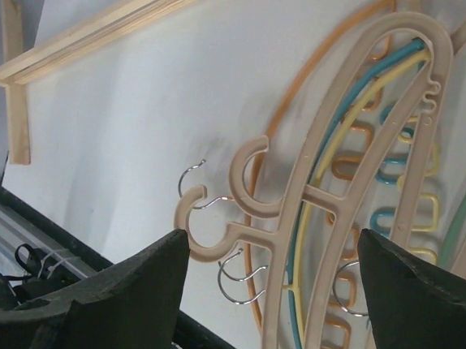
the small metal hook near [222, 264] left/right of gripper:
left
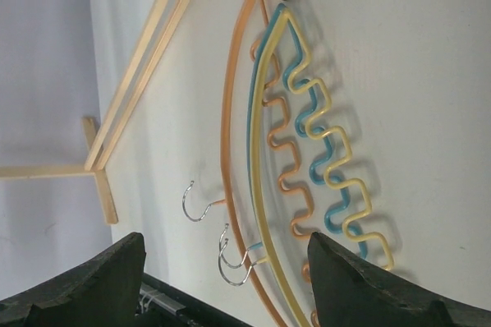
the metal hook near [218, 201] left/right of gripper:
left
